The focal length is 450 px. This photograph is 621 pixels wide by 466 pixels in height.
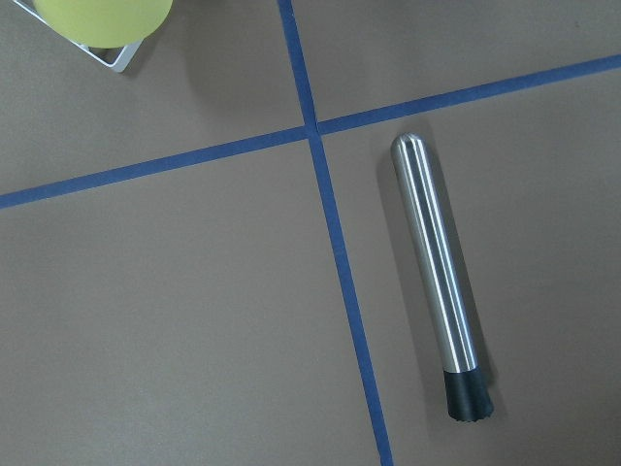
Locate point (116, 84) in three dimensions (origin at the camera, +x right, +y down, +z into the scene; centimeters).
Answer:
(-14.3, -11.1, 33.1)

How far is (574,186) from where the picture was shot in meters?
0.335

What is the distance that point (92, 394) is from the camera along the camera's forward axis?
1.132 ft

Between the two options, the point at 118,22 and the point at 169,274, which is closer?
the point at 118,22

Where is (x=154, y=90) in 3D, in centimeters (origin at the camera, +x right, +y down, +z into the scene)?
(-11.5, -10.6, 33.1)

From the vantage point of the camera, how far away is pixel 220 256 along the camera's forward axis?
33.9cm

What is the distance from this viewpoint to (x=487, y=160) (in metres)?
0.334

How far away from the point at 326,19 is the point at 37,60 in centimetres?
21.4

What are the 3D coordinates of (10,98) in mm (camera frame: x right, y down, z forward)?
(-222, -101, 332)

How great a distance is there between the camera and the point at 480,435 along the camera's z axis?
346 mm

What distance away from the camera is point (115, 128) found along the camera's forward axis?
0.333 m

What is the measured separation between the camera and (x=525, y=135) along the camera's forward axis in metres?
0.333

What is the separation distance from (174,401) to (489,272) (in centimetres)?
25.9

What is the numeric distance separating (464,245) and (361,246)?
3.03 inches

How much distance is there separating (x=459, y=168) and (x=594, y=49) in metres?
0.131

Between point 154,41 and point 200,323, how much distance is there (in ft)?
0.693

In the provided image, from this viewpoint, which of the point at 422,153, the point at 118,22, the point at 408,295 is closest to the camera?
the point at 118,22

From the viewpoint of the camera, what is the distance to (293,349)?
1.124ft

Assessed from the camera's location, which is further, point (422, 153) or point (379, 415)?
point (379, 415)

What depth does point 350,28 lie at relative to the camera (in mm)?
328

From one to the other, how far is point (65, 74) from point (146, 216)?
11.9 cm

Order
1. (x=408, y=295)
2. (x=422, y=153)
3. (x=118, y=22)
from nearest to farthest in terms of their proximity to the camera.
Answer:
1. (x=118, y=22)
2. (x=422, y=153)
3. (x=408, y=295)

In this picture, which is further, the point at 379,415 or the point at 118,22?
the point at 379,415
